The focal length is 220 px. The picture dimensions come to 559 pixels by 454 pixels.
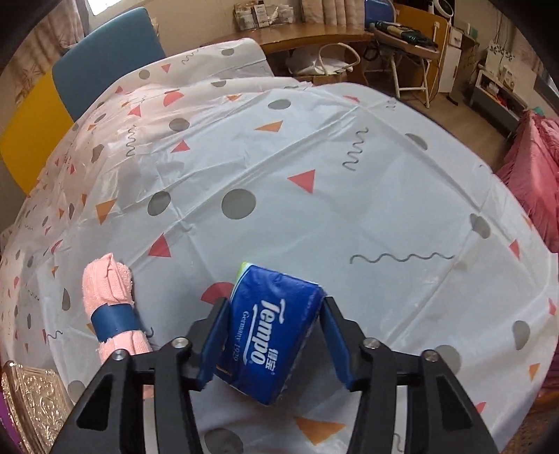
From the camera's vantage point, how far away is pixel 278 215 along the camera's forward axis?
17.4 cm

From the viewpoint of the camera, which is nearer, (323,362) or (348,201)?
(323,362)

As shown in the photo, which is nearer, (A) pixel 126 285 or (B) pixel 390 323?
(B) pixel 390 323

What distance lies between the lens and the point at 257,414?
112 millimetres

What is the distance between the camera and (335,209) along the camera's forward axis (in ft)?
0.553

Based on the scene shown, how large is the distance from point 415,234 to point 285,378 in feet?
0.469

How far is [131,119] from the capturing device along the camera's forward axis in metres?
0.229

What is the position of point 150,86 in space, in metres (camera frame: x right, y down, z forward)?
(-0.279, -0.355, 0.324)

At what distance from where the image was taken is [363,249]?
0.151 metres

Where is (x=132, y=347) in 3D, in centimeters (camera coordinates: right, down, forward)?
(-9.6, 7.0, 11.0)

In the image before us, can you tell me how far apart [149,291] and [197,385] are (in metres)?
0.131

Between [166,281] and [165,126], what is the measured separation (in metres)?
0.228

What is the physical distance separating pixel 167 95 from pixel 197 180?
21.6cm

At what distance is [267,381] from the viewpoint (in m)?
0.095

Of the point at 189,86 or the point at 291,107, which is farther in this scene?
the point at 189,86

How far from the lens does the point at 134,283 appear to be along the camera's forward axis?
16.8cm

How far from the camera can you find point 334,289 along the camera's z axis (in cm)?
14.3

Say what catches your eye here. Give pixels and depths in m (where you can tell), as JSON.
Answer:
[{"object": "blue plastic-wrapped Tempo tissue pack", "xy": [276, 328], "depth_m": 0.104}, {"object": "blue band", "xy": [112, 307]}]
